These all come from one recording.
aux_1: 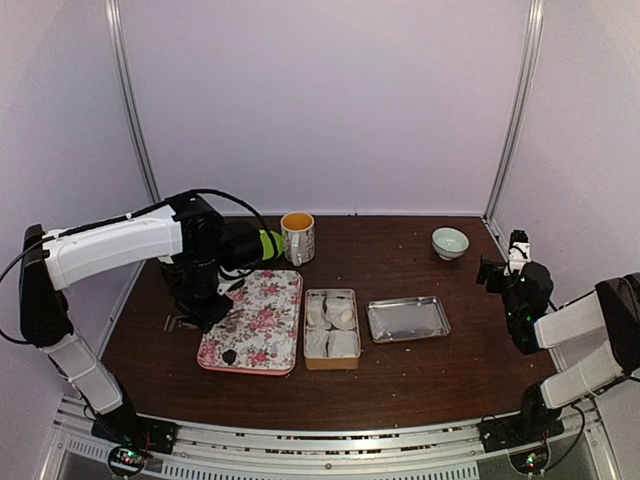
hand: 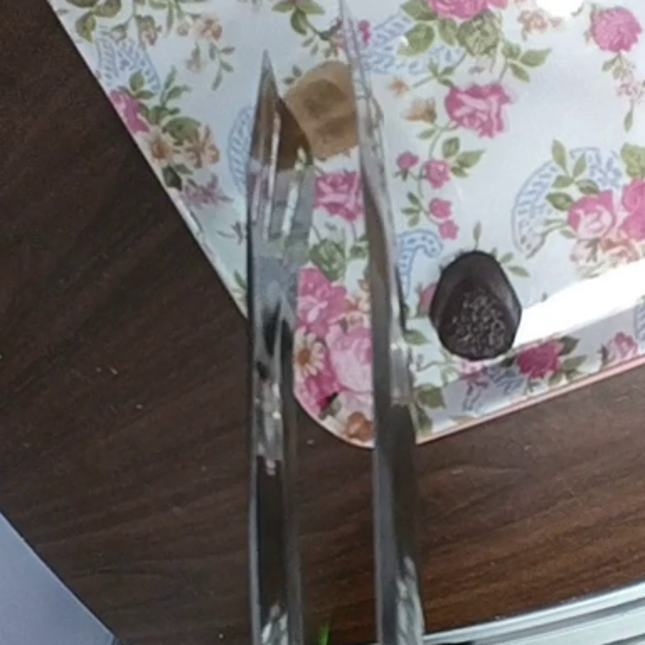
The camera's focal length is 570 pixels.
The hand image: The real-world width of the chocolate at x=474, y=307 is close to one inch.
